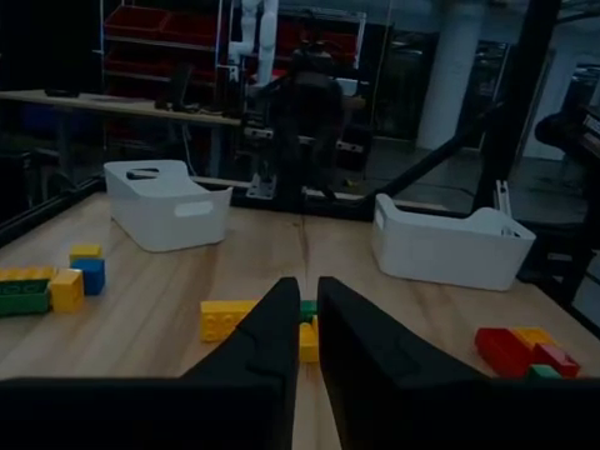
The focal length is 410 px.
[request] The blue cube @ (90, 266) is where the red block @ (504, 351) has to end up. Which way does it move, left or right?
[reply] Left
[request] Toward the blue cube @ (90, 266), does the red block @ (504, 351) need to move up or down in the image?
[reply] Up
